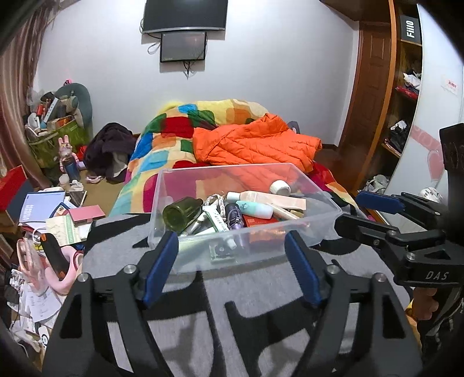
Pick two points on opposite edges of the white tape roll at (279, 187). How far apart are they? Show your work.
Real size ≈ 4.1 cm
Edge pixels: (270, 185), (290, 189)
Apparent size = √((290 - 270)² + (189 - 185)²) = 20 px
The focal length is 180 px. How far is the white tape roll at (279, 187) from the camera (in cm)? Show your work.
Distance from the camera = focal length · real size / apparent size = 180 · 4.1 / 20 = 36.9 cm
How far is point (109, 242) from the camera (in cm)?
22.7
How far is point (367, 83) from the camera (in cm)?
140.7
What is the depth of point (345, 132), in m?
2.01
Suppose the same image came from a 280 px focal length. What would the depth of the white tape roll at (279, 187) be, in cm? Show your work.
Distance from the camera = focal length · real size / apparent size = 280 · 4.1 / 20 = 57.4 cm
